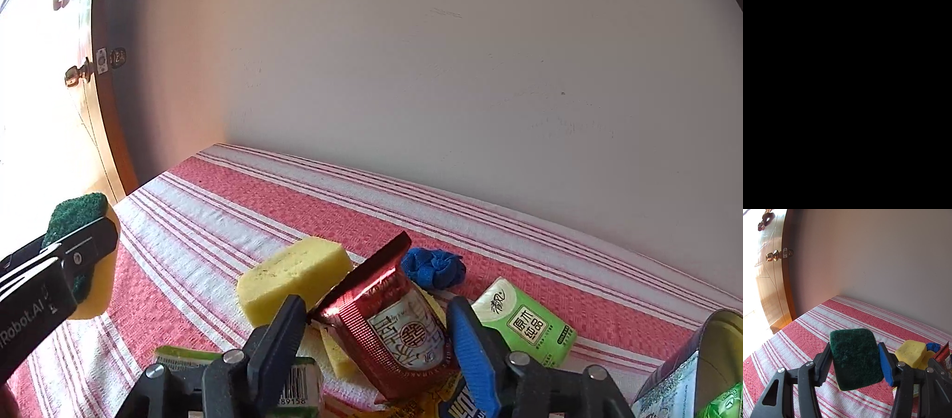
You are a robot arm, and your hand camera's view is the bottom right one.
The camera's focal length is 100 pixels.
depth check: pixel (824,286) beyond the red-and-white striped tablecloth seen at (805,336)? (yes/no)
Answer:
Yes.
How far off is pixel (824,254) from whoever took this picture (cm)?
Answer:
40.3 cm.
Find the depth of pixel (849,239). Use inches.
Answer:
12.5 in.
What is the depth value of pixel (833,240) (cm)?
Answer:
34.9 cm.
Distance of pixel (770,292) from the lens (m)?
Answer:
0.503 m.
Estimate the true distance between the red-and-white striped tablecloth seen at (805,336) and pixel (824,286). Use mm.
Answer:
326 mm.
